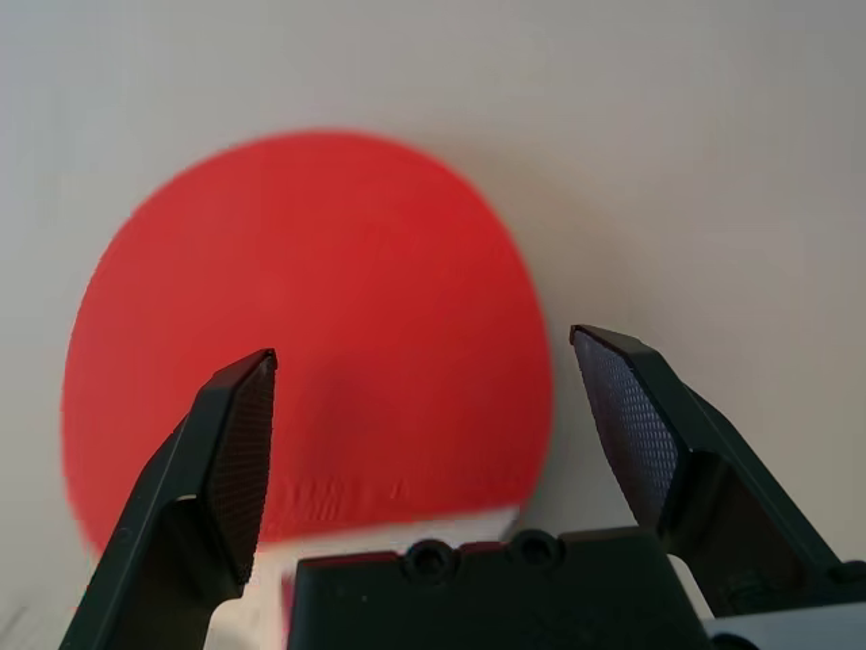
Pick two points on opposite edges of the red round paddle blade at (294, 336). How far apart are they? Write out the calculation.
Physical span ≈ 16.7 cm
Edges: (67, 368), (536, 302)
Apparent span = sqrt((536 - 67)^2 + (368 - 302)^2) = 474 px
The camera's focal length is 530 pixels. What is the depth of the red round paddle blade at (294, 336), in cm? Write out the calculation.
Distance = focal length * physical span / apparent span = 530 * 16.7 / 474 = 18.7 cm
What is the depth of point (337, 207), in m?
0.21
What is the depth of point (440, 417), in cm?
18.2
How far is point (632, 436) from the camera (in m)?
0.10
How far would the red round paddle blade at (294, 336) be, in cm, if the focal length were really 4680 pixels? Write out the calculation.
Distance = focal length * physical span / apparent span = 4680 * 16.7 / 474 = 164.9 cm
